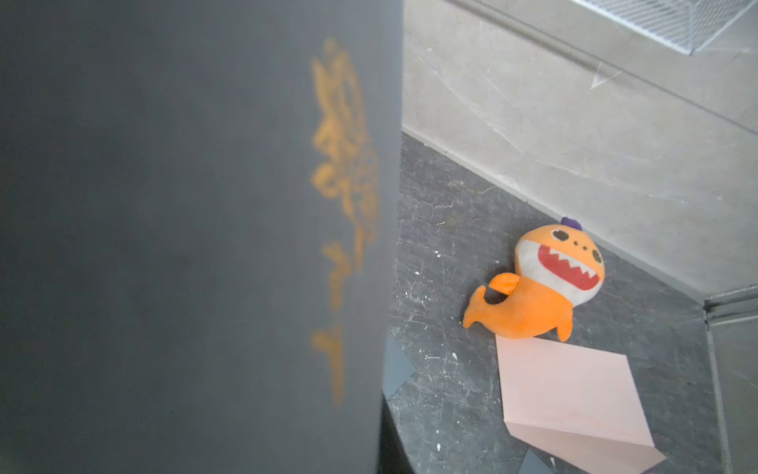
Q1. Relative to my fingertips, how far to the side is the envelope at (572, 407)? Tell me briefly.
A1. From here, 0.289 metres to the right.

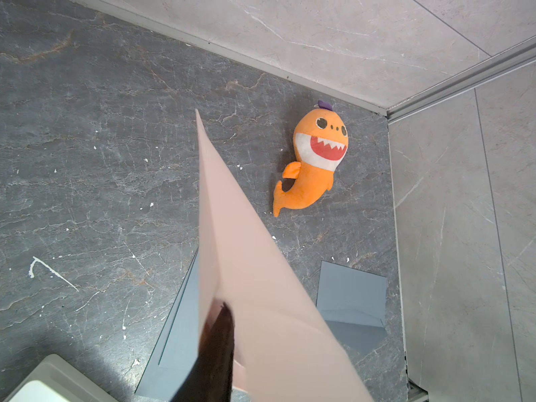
Q2. Relative to my fingertips, how far to the side is the pink envelope at (292, 363)? Tell me briefly.
A2. From here, 0.012 metres to the right.

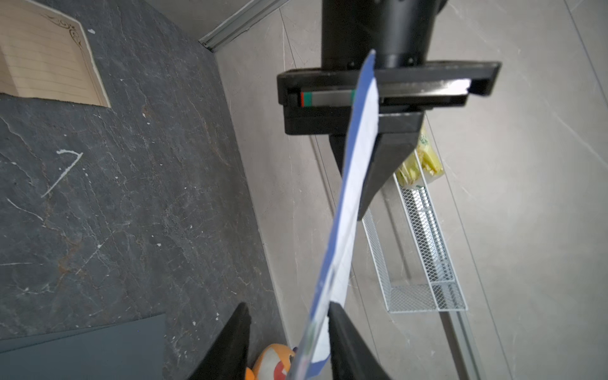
Q3. Relative to my fingertips, how far to the side is the paper at (47, 64)? Tell me briefly.
A3. From here, 0.313 metres to the left.

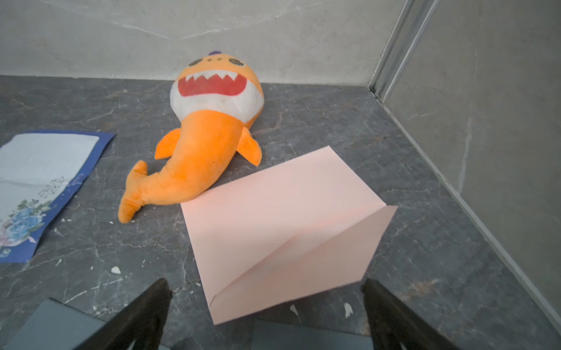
Q4. Relative to my fingertips, how far to the side is the orange shark plush at (217, 100)? Tell me briefly.
A4. From here, 0.059 metres to the left.

